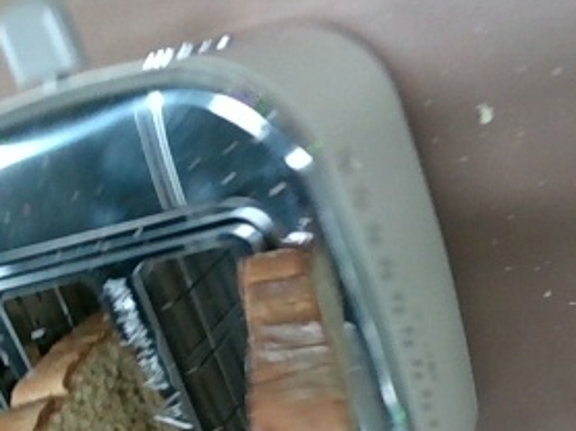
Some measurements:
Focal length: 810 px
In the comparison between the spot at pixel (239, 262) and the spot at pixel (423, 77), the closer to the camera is the spot at pixel (239, 262).
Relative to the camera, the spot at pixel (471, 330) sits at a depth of 17.0 inches.
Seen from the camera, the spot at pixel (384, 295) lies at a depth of 10.4 inches.
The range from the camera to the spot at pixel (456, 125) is 15.8 inches.
